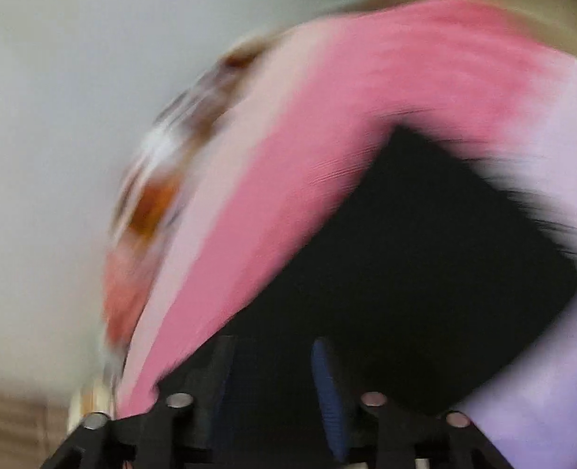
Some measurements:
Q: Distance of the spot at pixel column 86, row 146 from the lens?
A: Around 0.556 metres.
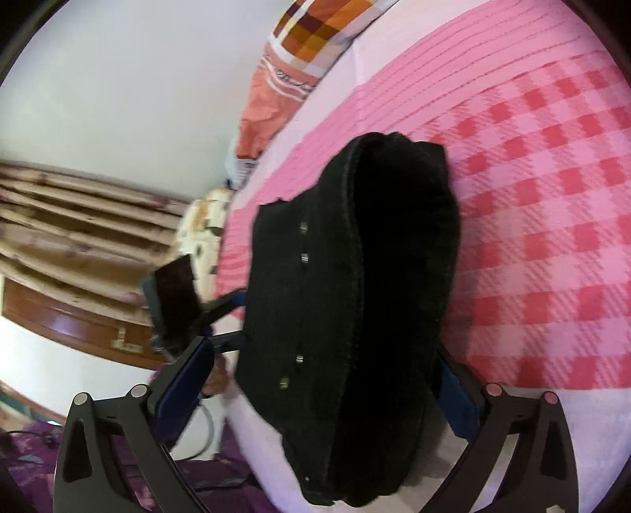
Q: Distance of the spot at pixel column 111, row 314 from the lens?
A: Around 0.919 metres.
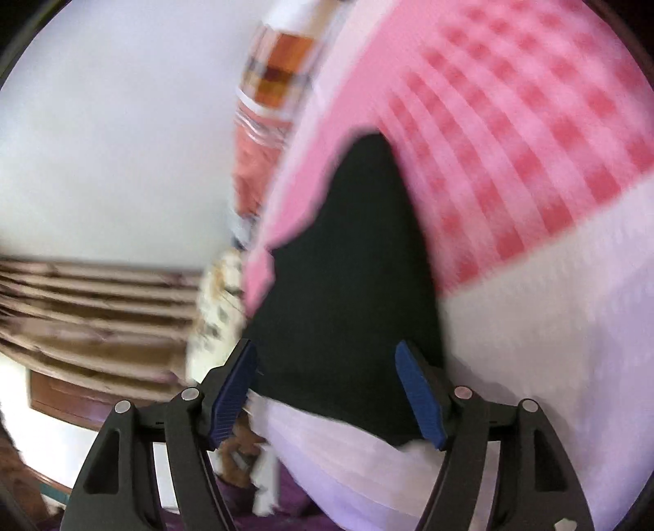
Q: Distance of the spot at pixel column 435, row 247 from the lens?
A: Around 0.123 metres.
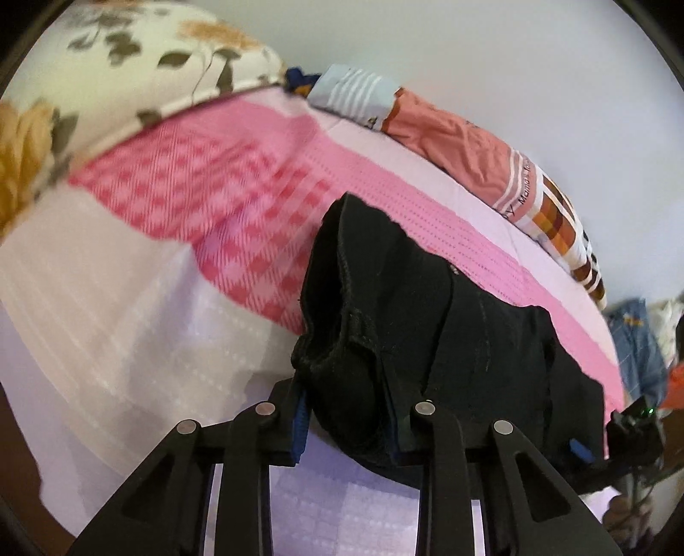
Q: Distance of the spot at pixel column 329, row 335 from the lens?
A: Around 0.116 metres.
